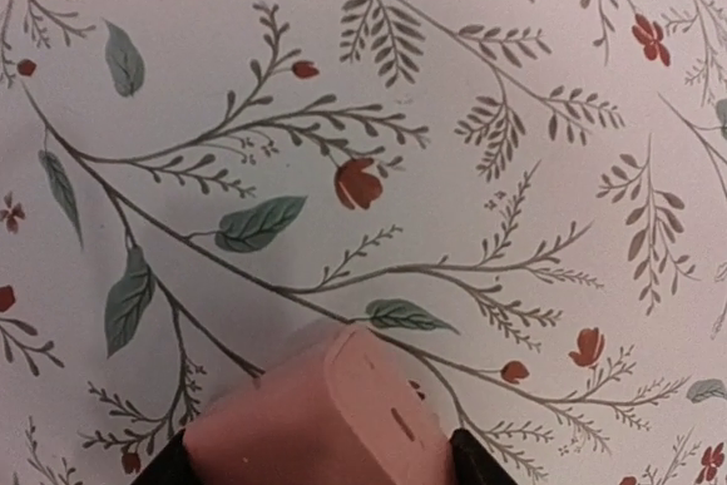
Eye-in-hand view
<question>How far sideways, vertically and forward or back is the small pink block at <327, 449> from the tool tip?</question>
<answer>Move the gripper 1 mm right, 22 mm up and 14 mm back.</answer>
